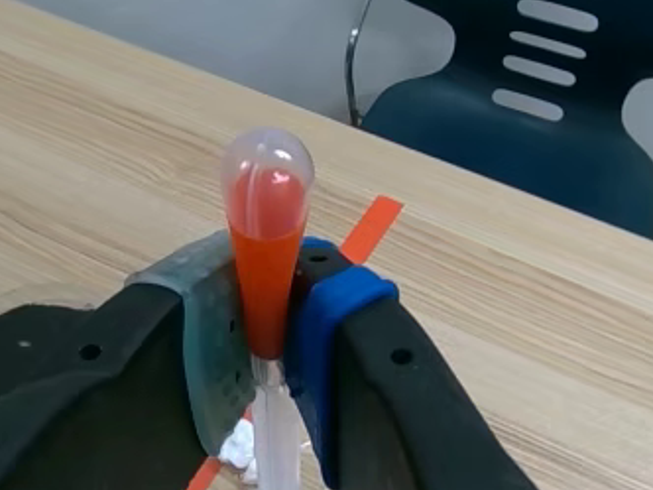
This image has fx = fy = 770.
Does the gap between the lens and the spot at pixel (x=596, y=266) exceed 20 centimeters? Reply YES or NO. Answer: YES
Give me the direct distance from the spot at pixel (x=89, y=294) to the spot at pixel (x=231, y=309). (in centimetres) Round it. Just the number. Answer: 37
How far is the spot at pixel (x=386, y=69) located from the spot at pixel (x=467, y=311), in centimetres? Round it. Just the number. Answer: 84
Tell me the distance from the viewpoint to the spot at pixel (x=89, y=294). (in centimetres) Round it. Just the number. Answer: 46
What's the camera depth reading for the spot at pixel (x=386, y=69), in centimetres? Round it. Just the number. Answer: 125
